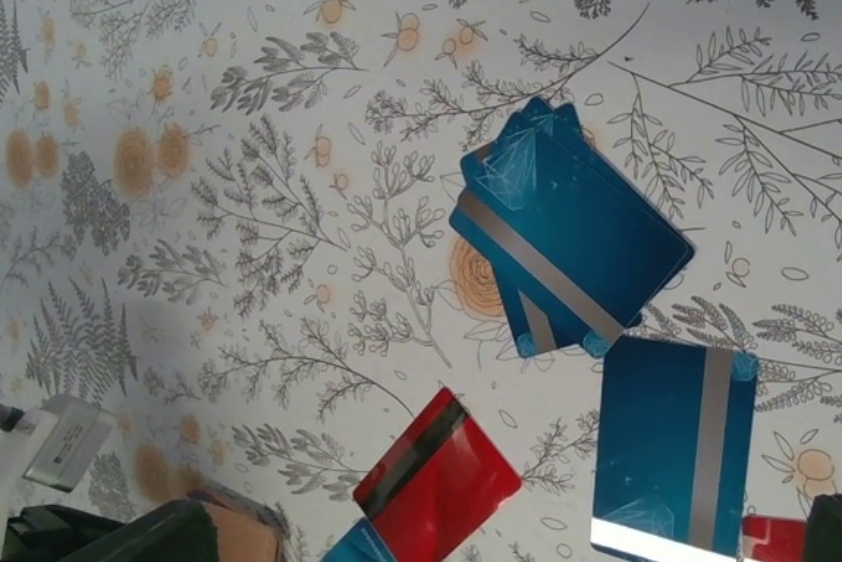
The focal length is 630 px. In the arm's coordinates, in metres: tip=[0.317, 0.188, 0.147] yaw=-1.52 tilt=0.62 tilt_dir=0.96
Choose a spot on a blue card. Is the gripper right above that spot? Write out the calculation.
Blue card: pixel (676, 388)
Spot straight below the gripper: (724, 378)
Error right in the picture ≈ -0.016 m
Error up in the picture ≈ -0.005 m
Picture right, in the arm's axes = (cos(yaw), sin(yaw)) = (cos(-1.52), sin(-1.52)) = (0.051, -0.999)
Picture up, in the arm's axes = (-sin(yaw), cos(yaw)) = (0.999, 0.051)
Move = error right × picture right + error up × picture up = -0.016 × (0.051, -0.999) + (-0.005) × (0.999, 0.051) = (-0.006, 0.016) m
New position = tip + move = (0.317, 0.188) + (-0.006, 0.016) = (0.311, 0.204) m
Length of the move = √((-0.006)² + 0.016²) = 0.017 m
Lined up (within 0.02 m)? 0.017 < 0.02, so yes
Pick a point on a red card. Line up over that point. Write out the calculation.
Red card: pixel (439, 483)
Spot straight below the gripper: (724, 378)
Error right in the picture ≈ -0.122 m
Error up in the picture ≈ -0.058 m
Picture right, in the arm's axes = (cos(yaw), sin(yaw)) = (cos(-1.52), sin(-1.52)) = (0.051, -0.999)
Picture up, in the arm's axes = (-sin(yaw), cos(yaw)) = (0.999, 0.051)
Move = error right × picture right + error up × picture up = -0.122 × (0.051, -0.999) + (-0.058) × (0.999, 0.051) = (-0.064, 0.119) m
New position = tip + move = (0.317, 0.188) + (-0.064, 0.119) = (0.253, 0.307) m
Length of the move = √((-0.064)² + 0.119²) = 0.135 m
Lined up to begin with (within 0.02 m)? 0.135 ≥ 0.02, so no
